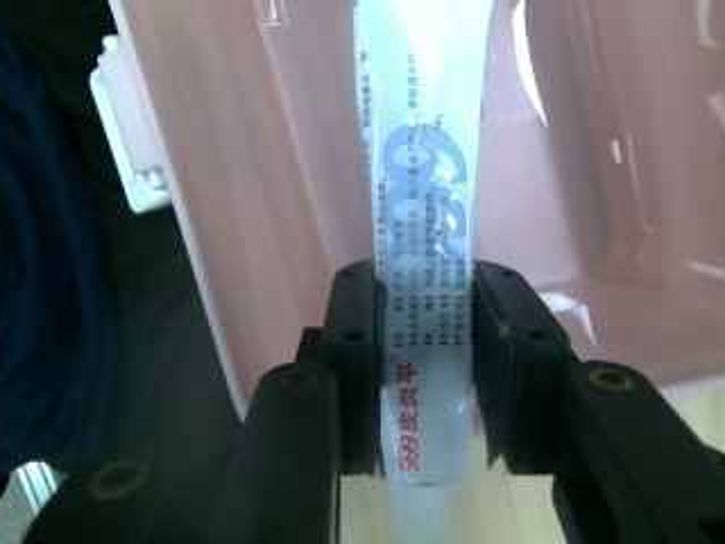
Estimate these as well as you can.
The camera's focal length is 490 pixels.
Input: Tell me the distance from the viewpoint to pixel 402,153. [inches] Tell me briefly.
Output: Approximately 3.5 in.
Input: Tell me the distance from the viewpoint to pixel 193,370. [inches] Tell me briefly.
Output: Approximately 13.4 in.
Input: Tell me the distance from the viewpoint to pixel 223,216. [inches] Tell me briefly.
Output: Approximately 6.5 in.
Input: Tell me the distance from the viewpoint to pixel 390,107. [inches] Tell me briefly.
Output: Approximately 3.4 in.
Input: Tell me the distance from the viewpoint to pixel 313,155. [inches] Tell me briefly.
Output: Approximately 10.2 in.
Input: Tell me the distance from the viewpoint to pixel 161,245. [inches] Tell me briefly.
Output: Approximately 13.5 in.
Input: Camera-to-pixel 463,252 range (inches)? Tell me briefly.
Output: Looks like 3.6 in.
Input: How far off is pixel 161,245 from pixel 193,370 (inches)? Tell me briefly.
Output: roughly 3.5 in
